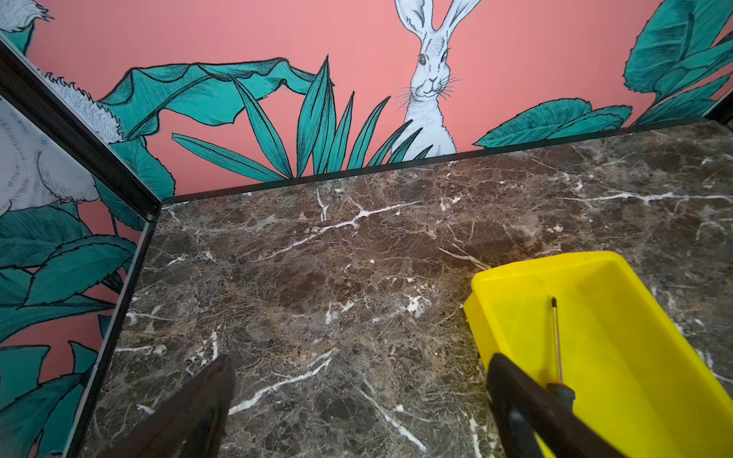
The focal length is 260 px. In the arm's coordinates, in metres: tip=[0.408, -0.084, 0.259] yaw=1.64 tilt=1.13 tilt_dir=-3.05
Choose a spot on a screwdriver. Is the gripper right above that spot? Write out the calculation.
Screwdriver: at (569, 396)
Spot straight below the gripper: (367, 414)
Gap right in the picture ≈ 0.208 m
Gap up in the picture ≈ 0.011 m
Picture right, in the arm's axes = (cos(yaw), sin(yaw)) = (cos(1.64), sin(1.64)) = (-0.069, 0.998)
Picture up, in the arm's axes = (-sin(yaw), cos(yaw)) = (-0.998, -0.069)
Move = gap right * picture right + gap up * picture up = 0.208 * (-0.069, 0.998) + 0.011 * (-0.998, -0.069) = (-0.025, 0.207) m
New position = tip + move = (0.408, -0.084) + (-0.025, 0.207) = (0.383, 0.123) m
Length of the move = sqrt((-0.025)^2 + 0.207^2) = 0.209 m
Lined up (within 0.02 m)? 0.209 >= 0.02, so no
